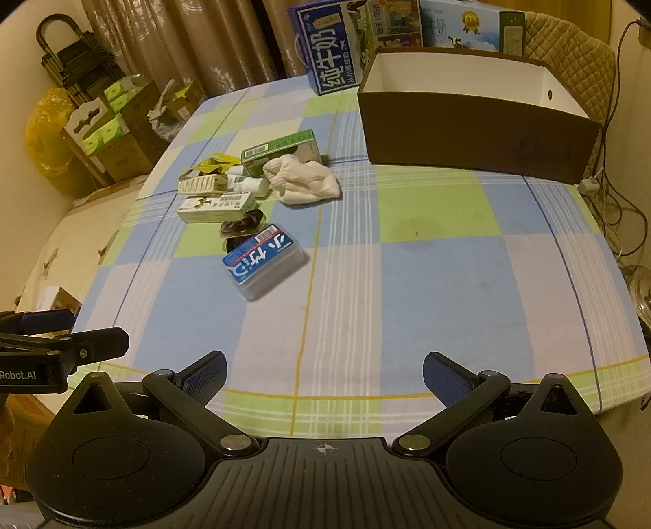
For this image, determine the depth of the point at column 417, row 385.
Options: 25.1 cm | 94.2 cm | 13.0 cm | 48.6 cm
25.1 cm
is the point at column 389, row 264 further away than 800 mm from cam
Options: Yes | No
No
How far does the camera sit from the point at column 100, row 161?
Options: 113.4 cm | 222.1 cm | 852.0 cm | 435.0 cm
113.4 cm
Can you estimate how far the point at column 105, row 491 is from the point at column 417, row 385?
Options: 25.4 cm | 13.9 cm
25.4 cm
